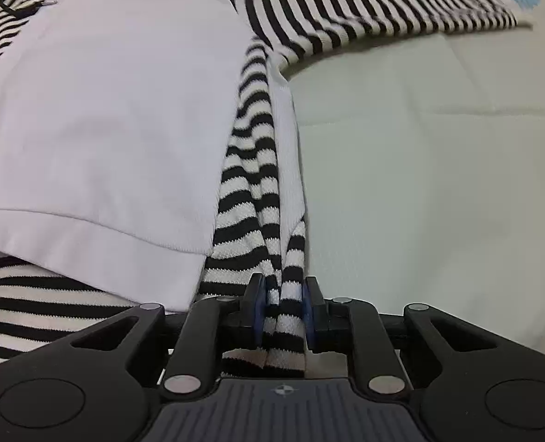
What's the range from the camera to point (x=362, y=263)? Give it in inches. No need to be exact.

approximately 8 in

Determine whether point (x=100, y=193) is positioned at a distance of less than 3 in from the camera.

no

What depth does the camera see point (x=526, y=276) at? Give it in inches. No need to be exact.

approximately 8 in

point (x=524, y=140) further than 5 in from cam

yes

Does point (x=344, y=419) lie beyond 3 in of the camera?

no

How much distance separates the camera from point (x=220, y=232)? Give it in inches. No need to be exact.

approximately 7 in

